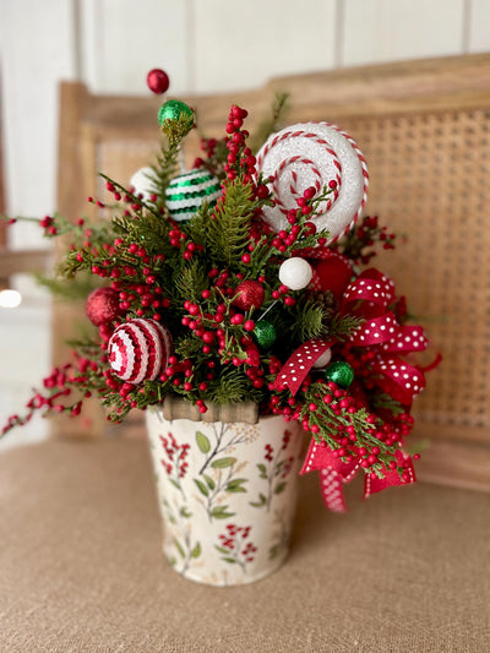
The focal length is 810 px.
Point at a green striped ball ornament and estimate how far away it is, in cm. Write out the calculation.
Location: (191, 192)
Edge pixels: (168, 208), (216, 177)
Span in pixels = √((216 - 168)² + (208 - 177)²) = 57 px
Physical span ≈ 5.7 cm
Distance from the camera = focal length × physical span / span in pixels = 810 × 5.7 / 57 = 81.0 cm
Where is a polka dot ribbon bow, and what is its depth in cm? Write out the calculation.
Location: (380, 370)
Edge pixels: (343, 510), (380, 272)
Span in pixels = √((380 - 343)² + (510 - 272)²) = 241 px
Physical span ≈ 24.1 cm
Distance from the camera = focal length × physical span / span in pixels = 810 × 24.1 / 241 = 81.0 cm
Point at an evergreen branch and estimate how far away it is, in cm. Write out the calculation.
Location: (230, 224)
Edge pixels: (219, 265), (241, 181)
Span in pixels = √((241 - 219)² + (265 - 181)²) = 87 px
Physical span ≈ 8.0 cm
Distance from the camera = focal length × physical span / span in pixels = 810 × 8.0 / 87 = 74.5 cm
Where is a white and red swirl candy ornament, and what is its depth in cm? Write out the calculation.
Location: (315, 170)
Edge pixels: (275, 134), (357, 219)
Span in pixels = √((357 - 275)² + (219 - 134)²) = 118 px
Physical span ≈ 11.5 cm
Distance from the camera = focal length × physical span / span in pixels = 810 × 11.5 / 118 = 78.9 cm
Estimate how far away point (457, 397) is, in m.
1.053
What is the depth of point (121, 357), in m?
0.743
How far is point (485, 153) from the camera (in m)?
0.996
